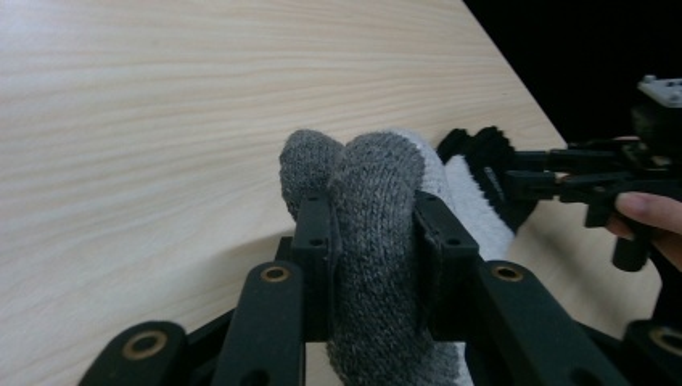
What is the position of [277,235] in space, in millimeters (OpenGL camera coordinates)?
(-37, -24, -201)

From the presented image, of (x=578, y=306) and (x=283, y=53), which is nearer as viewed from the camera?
(x=283, y=53)

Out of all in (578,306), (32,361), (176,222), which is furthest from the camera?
(578,306)

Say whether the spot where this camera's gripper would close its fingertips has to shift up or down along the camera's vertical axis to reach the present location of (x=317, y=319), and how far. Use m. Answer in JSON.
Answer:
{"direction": "down", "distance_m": 0.021}

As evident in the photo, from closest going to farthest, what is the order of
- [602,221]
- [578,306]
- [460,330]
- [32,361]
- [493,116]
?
1. [460,330]
2. [32,361]
3. [602,221]
4. [578,306]
5. [493,116]

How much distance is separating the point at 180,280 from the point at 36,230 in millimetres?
60

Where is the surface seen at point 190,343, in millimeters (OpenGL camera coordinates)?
(-26, -26, -61)

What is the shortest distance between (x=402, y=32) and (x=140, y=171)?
339 mm

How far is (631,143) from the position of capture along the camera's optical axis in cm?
27.1

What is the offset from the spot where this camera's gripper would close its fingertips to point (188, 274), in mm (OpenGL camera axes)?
(-82, -31, -53)

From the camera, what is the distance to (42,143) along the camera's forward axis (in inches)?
6.25

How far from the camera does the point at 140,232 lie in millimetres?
164

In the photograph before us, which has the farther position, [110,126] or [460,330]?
[110,126]

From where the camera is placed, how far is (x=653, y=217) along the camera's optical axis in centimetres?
23.9

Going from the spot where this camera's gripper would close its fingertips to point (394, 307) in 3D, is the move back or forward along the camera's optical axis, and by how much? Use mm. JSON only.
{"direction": "back", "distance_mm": 32}

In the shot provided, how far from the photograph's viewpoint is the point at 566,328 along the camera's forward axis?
5.4cm

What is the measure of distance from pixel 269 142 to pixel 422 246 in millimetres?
167

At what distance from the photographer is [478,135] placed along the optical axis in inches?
12.29

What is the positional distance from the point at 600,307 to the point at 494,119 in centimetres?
23.3

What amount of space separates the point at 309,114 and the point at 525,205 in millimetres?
205

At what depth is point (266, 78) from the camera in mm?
254

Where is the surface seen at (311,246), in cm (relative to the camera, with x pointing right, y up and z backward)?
(-0.6, -1.1, -7.5)

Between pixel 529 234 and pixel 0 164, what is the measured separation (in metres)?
0.39

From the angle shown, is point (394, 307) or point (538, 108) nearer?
point (394, 307)

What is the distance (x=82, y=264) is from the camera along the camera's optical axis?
14.6cm

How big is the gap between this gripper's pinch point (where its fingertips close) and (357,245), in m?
0.03

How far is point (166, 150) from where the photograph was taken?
189 millimetres
